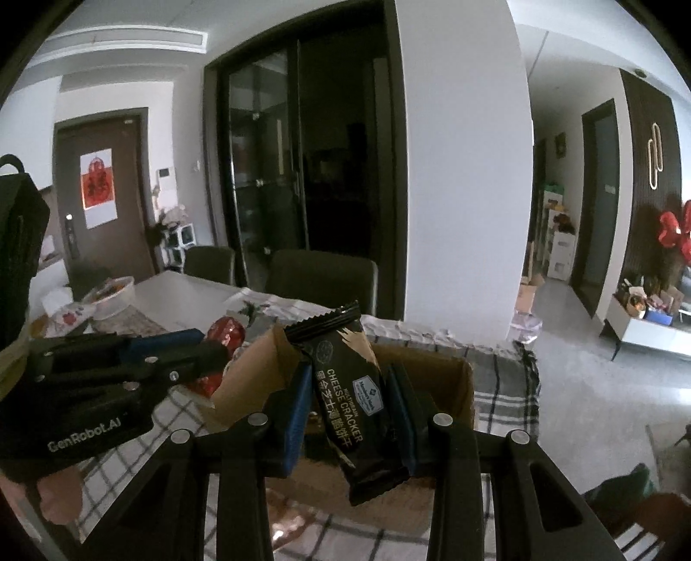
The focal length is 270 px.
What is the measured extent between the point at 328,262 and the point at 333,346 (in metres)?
0.614

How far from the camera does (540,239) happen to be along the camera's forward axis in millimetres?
2811

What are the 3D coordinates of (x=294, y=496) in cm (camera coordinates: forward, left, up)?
(22.5, 6.0, -21.5)

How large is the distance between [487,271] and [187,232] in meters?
2.217

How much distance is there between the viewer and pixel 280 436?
7.3cm

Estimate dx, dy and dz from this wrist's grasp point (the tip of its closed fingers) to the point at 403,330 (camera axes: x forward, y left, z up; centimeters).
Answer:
(43.3, -11.5, -3.5)

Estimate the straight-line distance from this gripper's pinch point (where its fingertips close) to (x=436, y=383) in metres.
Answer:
0.168

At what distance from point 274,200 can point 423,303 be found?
1168mm

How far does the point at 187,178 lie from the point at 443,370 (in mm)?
2399

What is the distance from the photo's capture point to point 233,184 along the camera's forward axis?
174.2cm

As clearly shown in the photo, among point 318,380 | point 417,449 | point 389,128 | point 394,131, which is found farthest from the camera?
point 389,128

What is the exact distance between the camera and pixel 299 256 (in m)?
0.769

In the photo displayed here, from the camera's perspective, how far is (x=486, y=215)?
3.440ft

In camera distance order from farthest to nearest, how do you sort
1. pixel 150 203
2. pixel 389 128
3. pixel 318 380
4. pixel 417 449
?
pixel 150 203
pixel 389 128
pixel 318 380
pixel 417 449

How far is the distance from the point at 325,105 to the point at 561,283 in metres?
3.067

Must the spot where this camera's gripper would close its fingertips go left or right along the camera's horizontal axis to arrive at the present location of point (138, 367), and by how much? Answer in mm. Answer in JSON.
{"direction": "left", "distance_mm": 89}

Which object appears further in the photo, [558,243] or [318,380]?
[558,243]

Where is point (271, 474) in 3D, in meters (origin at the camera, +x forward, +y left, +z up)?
(0.064, 0.023, -0.052)

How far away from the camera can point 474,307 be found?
125.6 centimetres

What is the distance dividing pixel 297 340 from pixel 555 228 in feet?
11.985

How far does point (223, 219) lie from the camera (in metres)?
1.900

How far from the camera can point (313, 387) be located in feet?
0.369

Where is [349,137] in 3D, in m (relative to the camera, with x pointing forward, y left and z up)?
(1.336, 0.003, 0.917)

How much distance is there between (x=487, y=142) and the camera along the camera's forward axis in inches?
35.57

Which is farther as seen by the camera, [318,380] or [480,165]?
[480,165]

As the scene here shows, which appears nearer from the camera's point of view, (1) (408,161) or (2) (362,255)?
(1) (408,161)

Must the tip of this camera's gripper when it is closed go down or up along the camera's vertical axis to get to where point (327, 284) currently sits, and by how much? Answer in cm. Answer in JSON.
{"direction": "up", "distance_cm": 7.1}
